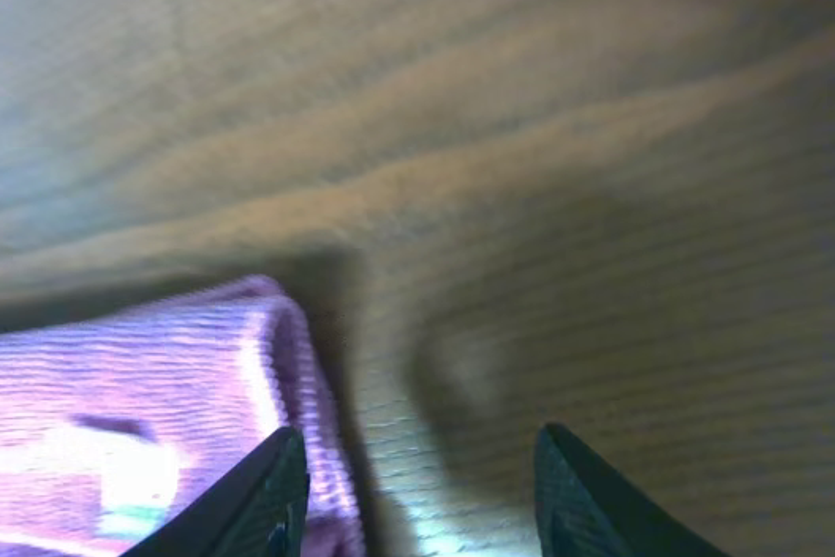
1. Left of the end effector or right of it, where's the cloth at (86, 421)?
That's left.
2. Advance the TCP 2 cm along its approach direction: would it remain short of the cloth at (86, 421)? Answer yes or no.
yes
